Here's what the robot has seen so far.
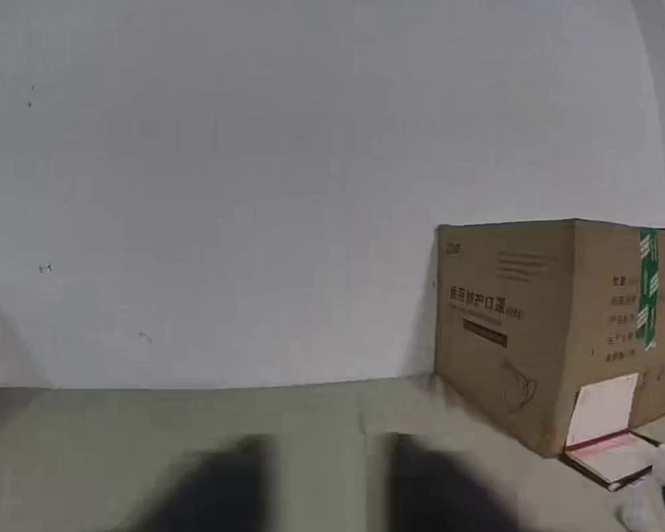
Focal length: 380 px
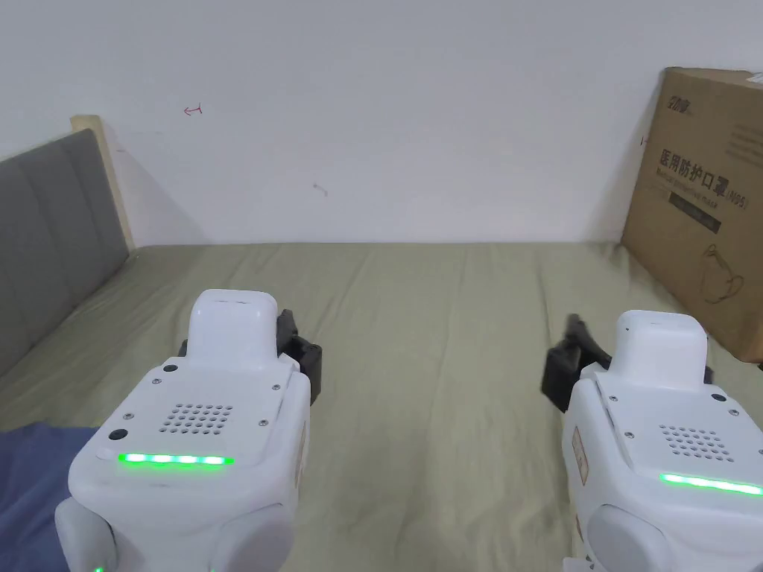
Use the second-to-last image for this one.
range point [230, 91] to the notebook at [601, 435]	133.8 centimetres
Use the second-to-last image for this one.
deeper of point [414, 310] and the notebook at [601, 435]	Point [414, 310]
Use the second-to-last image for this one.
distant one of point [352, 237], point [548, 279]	Point [352, 237]
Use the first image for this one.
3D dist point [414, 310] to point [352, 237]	31.3 centimetres
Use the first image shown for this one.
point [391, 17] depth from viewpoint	111.4 centimetres
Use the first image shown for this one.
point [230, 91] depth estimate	105.4 centimetres
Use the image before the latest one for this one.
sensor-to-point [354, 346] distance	117.4 centimetres
